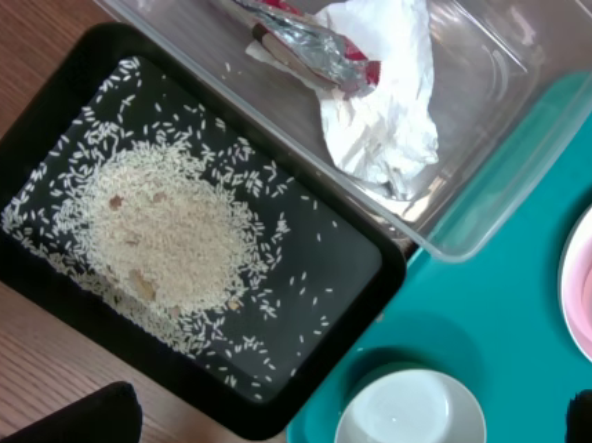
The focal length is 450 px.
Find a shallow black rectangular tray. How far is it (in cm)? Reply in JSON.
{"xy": [113, 42], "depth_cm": 31.5}
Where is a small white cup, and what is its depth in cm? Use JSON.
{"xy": [411, 429], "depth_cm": 38.9}
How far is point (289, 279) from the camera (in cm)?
36.0
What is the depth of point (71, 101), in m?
0.315
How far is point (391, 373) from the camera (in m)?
0.359
